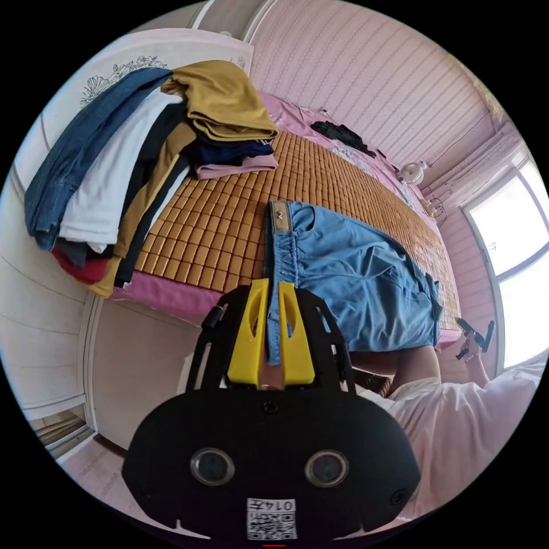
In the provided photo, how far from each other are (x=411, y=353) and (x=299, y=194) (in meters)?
0.845

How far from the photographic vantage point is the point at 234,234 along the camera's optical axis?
1.238 ft

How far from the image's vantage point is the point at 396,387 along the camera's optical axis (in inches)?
17.73

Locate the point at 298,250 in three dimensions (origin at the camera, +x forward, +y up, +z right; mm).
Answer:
(394, 73, 56)

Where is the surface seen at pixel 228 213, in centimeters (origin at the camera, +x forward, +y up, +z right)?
(39.1, 17.4, -12.6)

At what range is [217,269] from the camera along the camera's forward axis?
0.339 metres

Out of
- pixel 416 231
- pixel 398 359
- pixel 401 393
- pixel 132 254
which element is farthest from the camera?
pixel 416 231

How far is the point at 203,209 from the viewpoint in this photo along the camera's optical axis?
1.219 feet

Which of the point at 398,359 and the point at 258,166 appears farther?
the point at 398,359

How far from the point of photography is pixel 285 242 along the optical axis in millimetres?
382

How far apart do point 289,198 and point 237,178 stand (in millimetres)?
180

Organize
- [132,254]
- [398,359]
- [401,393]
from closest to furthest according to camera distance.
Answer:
[132,254], [401,393], [398,359]

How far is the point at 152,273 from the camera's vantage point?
289 millimetres

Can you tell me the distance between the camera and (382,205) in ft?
2.447

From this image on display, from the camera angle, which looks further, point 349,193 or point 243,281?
point 349,193

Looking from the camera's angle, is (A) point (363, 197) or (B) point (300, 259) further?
(A) point (363, 197)

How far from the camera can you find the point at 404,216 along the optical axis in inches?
33.28

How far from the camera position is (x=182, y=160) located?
0.284 metres

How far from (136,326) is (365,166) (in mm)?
1815

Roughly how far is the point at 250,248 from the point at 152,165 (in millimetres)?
271

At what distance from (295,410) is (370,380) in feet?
2.090

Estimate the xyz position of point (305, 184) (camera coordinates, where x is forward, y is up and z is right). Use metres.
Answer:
(0.540, 0.360, 0.110)

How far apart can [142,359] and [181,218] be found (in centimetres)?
82.5
